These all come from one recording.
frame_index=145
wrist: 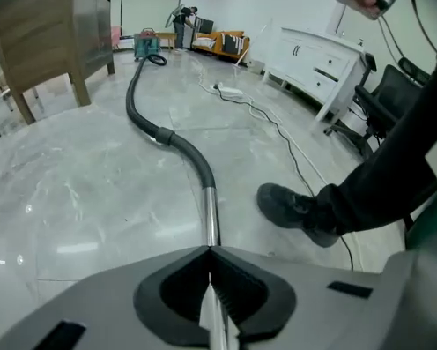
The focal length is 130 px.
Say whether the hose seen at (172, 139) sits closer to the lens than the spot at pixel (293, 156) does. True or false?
true

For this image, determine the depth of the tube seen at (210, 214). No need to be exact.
roughly 27 cm

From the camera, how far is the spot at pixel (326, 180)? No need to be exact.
roughly 49 cm

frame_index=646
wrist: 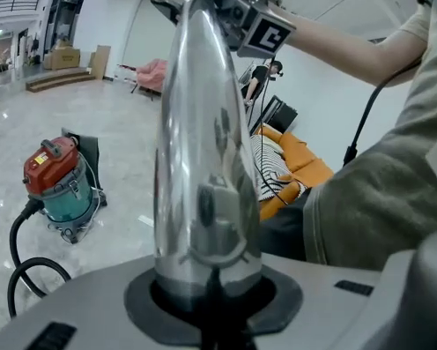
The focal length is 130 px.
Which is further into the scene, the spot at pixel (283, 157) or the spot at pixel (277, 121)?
the spot at pixel (277, 121)

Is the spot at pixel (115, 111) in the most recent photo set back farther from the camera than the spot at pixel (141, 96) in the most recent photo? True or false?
false

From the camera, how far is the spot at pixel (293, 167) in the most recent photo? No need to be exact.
roughly 142 cm

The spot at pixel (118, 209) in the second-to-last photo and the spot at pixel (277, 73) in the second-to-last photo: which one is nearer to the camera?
the spot at pixel (118, 209) in the second-to-last photo

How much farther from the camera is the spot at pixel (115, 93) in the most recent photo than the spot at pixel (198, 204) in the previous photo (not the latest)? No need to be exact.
172 cm

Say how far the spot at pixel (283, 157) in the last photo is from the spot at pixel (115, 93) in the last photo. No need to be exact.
roughly 324 cm

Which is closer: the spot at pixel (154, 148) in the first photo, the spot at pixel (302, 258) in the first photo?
the spot at pixel (302, 258) in the first photo

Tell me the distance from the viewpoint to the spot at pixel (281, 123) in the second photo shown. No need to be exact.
roughly 218 cm

